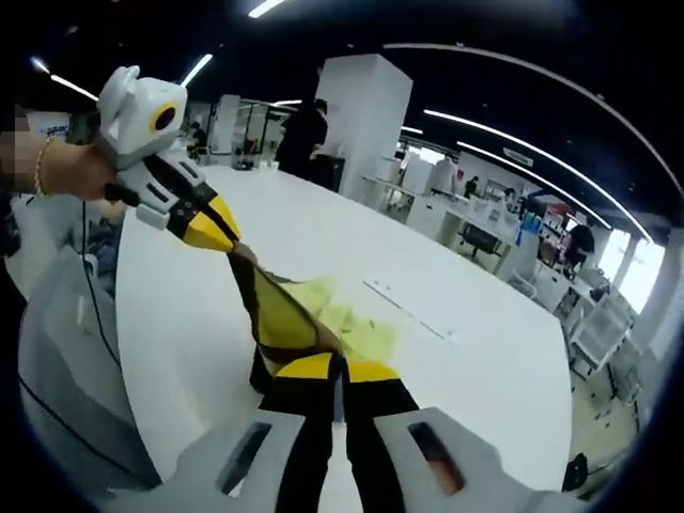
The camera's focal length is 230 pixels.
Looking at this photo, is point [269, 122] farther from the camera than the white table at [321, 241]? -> yes
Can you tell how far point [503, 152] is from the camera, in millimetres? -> 4154 mm
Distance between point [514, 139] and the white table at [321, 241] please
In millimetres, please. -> 5061 mm
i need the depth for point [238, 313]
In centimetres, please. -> 39.1 cm
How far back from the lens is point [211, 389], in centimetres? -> 24.3 cm
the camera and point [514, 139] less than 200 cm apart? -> no
